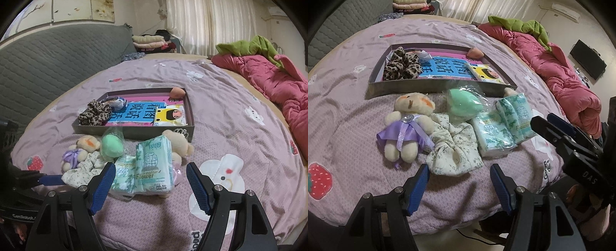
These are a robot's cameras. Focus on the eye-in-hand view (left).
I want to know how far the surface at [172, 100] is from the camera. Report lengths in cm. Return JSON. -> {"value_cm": 37}
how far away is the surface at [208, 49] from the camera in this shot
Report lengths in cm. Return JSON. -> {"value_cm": 195}
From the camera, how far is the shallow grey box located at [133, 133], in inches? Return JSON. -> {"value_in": 9}
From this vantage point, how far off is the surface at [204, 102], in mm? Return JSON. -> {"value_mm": 340}
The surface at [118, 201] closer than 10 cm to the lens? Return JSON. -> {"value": false}
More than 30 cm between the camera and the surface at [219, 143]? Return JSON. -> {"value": false}
